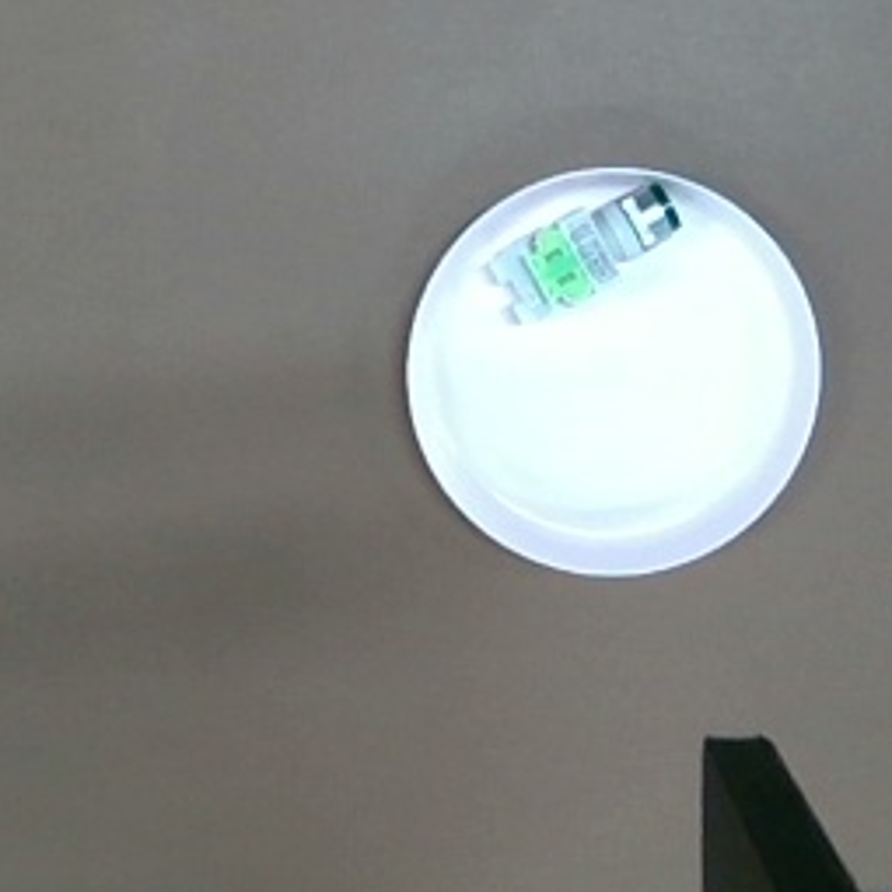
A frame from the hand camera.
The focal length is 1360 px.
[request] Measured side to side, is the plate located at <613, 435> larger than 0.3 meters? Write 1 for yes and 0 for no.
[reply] 0
